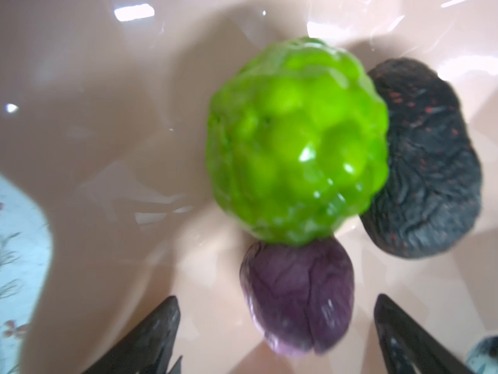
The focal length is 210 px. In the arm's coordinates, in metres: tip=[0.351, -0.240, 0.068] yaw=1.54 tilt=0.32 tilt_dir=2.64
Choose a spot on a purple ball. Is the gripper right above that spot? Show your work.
Purple ball: pixel (299, 317)
Spot straight below the gripper: (273, 309)
Gap right in the image: about 0.008 m
Gap up in the image: about 0.006 m (measured parallel to the ground, though from here the point appears below the landing spot)
Image right, in the arm's axes = (cos(yaw), sin(yaw)) = (cos(1.54), sin(1.54)) = (0.031, 1.000)
Image up, in the arm's axes = (-sin(yaw), cos(yaw)) = (-1.000, 0.031)
Move = gap right * image right + gap up * image up = 0.008 * (0.031, 1.000) + 0.006 * (-1.000, 0.031) = (-0.006, 0.008) m
New position = tip + move = (0.351, -0.240) + (-0.006, 0.008) = (0.345, -0.232) m
Distance to move = sqrt((-0.006)^2 + 0.008^2) = 0.010 m
Lined up (within 0.02 m)? 0.010 < 0.02, so yes
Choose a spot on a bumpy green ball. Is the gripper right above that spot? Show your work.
Bumpy green ball: pixel (296, 142)
Spot straight below the gripper: (273, 309)
Gap right in the image: about 0.001 m
Gap up in the image: about 0.068 m
Image right, in the arm's axes = (cos(yaw), sin(yaw)) = (cos(1.54), sin(1.54)) = (0.031, 1.000)
Image up, in the arm's axes = (-sin(yaw), cos(yaw)) = (-1.000, 0.031)
Move = gap right * image right + gap up * image up = 0.001 * (0.031, 1.000) + 0.068 * (-1.000, 0.031) = (-0.068, 0.003) m
New position = tip + move = (0.351, -0.240) + (-0.068, 0.003) = (0.283, -0.237) m
Distance to move = sqrt((-0.068)^2 + 0.003^2) = 0.068 m
Lined up (within 0.02 m)? 0.068 >= 0.02, so no
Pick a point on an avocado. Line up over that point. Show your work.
Avocado: pixel (429, 162)
Spot straight below the gripper: (273, 309)
Gap right in the image: about 0.060 m
Gap up in the image: about 0.061 m
Image right, in the arm's axes = (cos(yaw), sin(yaw)) = (cos(1.54), sin(1.54)) = (0.031, 1.000)
Image up, in the arm's axes = (-sin(yaw), cos(yaw)) = (-1.000, 0.031)
Move = gap right * image right + gap up * image up = 0.060 * (0.031, 1.000) + 0.061 * (-1.000, 0.031) = (-0.059, 0.062) m
New position = tip + move = (0.351, -0.240) + (-0.059, 0.062) = (0.292, -0.178) m
Distance to move = sqrt((-0.059)^2 + 0.062^2) = 0.086 m
Lined up before moving (within 0.02 m)? 0.086 >= 0.02, so no
